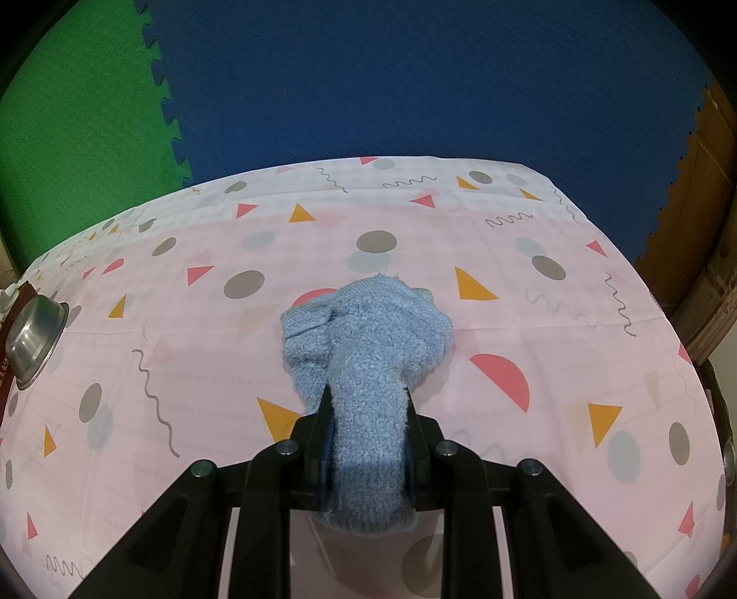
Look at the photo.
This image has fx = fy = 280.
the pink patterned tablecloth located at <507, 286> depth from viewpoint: 17.6cm
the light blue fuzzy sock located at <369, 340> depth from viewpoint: 10.3cm
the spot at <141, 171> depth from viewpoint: 31.8cm
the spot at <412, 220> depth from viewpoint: 23.4cm
